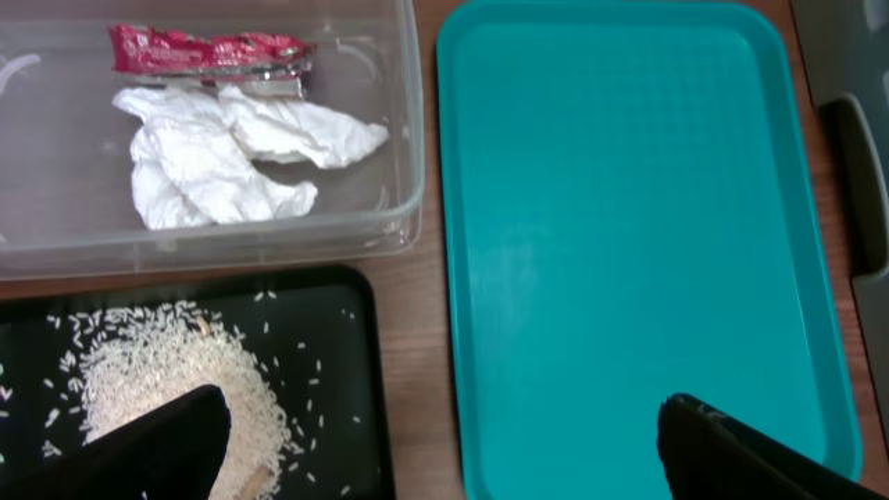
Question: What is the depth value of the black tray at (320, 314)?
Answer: ~32.3cm

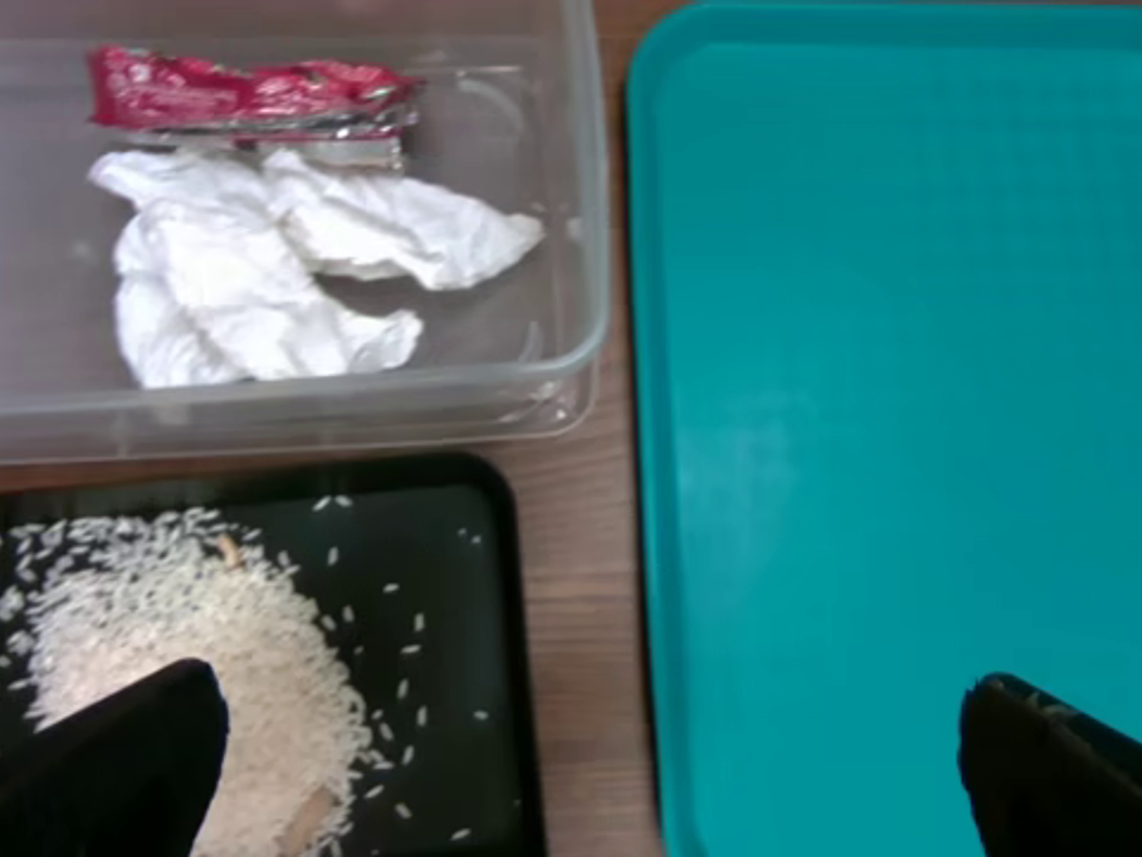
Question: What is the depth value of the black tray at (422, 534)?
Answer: ~32.8cm

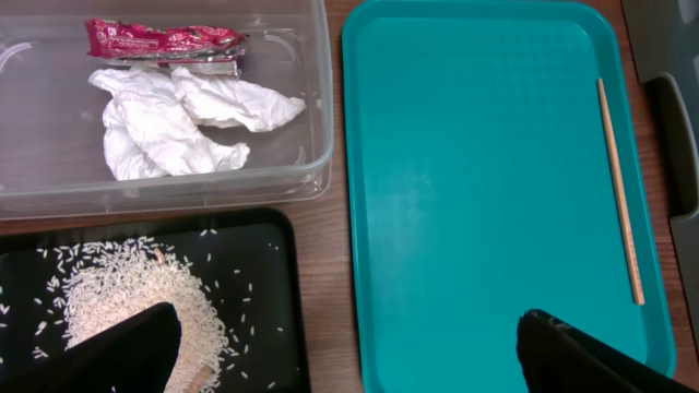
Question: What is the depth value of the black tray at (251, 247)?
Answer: ~32.3cm

